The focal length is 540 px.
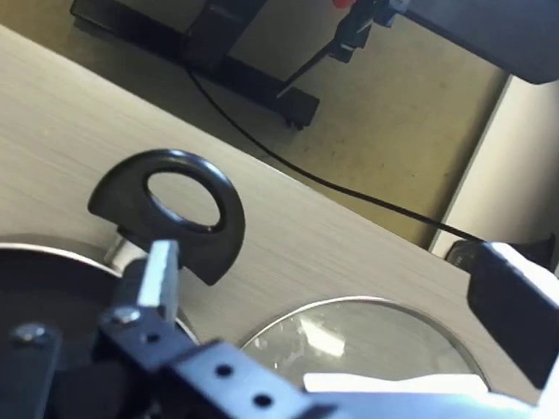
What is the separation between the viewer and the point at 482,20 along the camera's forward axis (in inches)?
20.72

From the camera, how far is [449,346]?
1.432 feet

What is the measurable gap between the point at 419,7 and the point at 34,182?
37.3 centimetres

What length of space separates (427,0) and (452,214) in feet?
3.282

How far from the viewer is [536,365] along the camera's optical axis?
139 millimetres

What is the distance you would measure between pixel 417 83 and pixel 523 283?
146.6 centimetres

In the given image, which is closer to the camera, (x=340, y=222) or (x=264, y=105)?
(x=340, y=222)

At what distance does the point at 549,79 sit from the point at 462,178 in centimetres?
94.8

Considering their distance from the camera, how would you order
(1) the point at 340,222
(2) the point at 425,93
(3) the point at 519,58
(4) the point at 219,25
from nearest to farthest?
(1) the point at 340,222 < (3) the point at 519,58 < (4) the point at 219,25 < (2) the point at 425,93

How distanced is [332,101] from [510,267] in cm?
135.0

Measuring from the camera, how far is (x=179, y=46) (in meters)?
1.277

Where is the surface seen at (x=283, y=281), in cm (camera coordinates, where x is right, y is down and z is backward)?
(0.3, 5.5, -41.3)

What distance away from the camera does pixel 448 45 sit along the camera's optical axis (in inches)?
61.14

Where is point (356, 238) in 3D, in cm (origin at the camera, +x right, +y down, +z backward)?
(5.8, 2.2, -42.4)

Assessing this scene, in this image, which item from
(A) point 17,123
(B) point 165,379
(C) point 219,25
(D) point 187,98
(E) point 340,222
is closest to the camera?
(B) point 165,379

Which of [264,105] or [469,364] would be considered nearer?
[469,364]

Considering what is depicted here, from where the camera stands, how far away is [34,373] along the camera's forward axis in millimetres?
92

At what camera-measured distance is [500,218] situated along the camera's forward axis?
1.470m

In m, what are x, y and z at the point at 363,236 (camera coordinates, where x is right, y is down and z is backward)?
(0.064, 0.021, -0.425)

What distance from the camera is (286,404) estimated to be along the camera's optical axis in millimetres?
85

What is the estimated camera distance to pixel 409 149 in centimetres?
152.5

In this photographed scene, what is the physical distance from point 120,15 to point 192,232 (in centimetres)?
111.8

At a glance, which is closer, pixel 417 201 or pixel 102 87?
pixel 102 87
